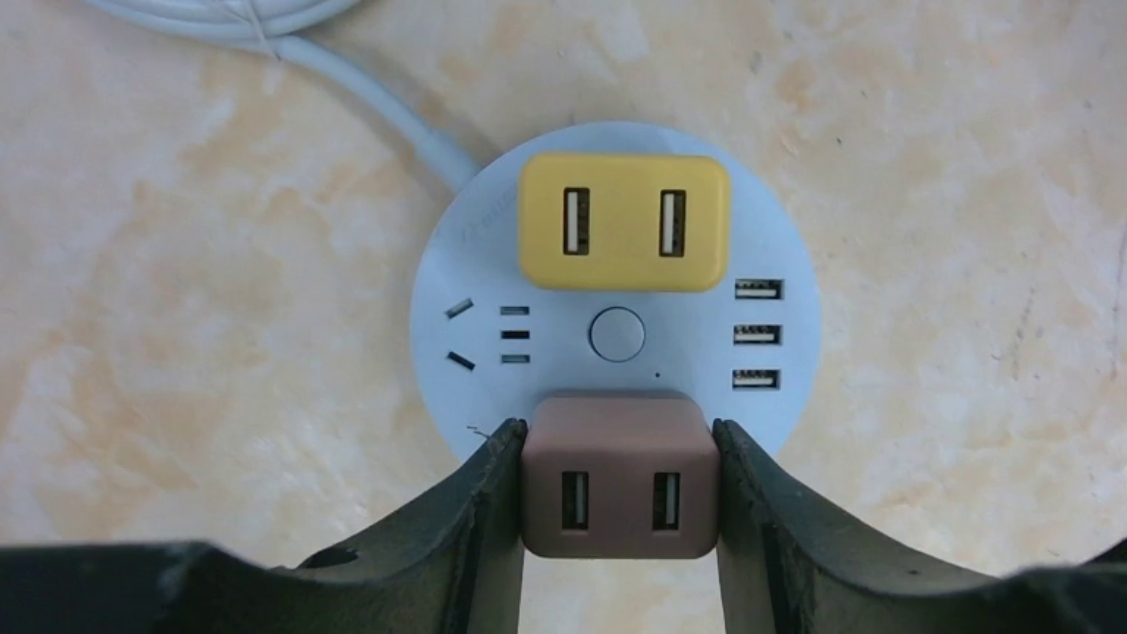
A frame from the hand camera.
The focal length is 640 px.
Hauling the round socket over to the yellow plug at 622,220, which side of the round socket is the leading side, left or right?
=> right
Would moving the round socket rightward in the camera view bring it horizontally closer to the brown plug at 619,492?
=> yes
If y coordinates were measured upward from the bottom edge of the photo, which of the round socket or the brown plug at 619,492 would have the smaller y?
=> the brown plug
